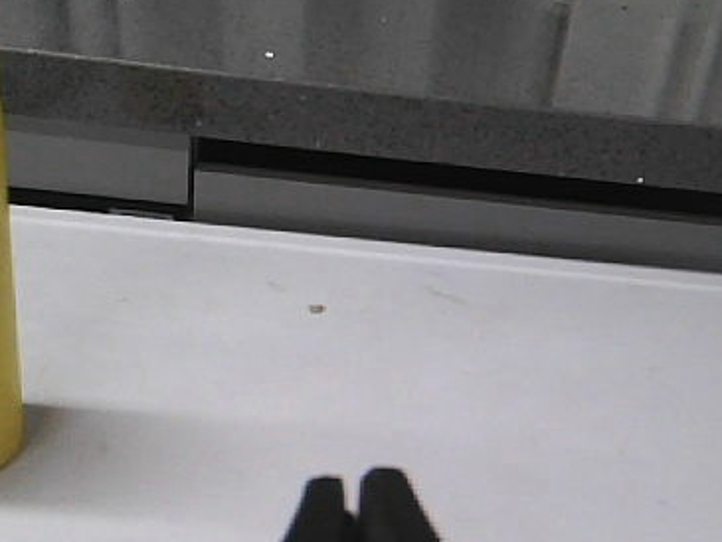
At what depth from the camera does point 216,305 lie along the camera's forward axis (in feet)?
1.66

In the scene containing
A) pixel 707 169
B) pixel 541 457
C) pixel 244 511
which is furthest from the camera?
pixel 707 169

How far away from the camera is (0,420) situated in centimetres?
36.3

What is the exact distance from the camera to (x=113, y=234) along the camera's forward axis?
566 millimetres

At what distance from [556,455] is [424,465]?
61mm

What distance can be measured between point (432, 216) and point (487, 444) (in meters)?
0.20

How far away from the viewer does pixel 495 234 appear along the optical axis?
0.60 m

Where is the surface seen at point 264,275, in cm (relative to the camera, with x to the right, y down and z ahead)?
(-5.4, 0.3, 53.9)

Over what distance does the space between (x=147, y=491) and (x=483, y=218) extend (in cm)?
29.7

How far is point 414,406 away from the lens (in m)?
0.44

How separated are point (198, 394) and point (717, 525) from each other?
22.4cm

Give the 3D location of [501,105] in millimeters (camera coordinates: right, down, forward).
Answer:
(79, -92, 547)

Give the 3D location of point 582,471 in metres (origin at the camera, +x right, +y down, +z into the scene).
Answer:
(0.094, 0.085, 0.414)

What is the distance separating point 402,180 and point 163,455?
0.886 feet

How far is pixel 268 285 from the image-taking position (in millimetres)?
531

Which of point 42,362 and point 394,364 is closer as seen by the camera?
point 42,362

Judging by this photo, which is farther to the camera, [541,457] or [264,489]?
[541,457]

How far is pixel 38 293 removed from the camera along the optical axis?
0.50 meters

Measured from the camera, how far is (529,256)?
60.3 cm

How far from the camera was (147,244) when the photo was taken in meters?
0.56

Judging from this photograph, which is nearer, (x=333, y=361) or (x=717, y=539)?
(x=717, y=539)

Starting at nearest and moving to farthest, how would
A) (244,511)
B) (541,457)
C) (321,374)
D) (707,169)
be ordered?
1. (244,511)
2. (541,457)
3. (321,374)
4. (707,169)

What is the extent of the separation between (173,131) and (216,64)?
46mm
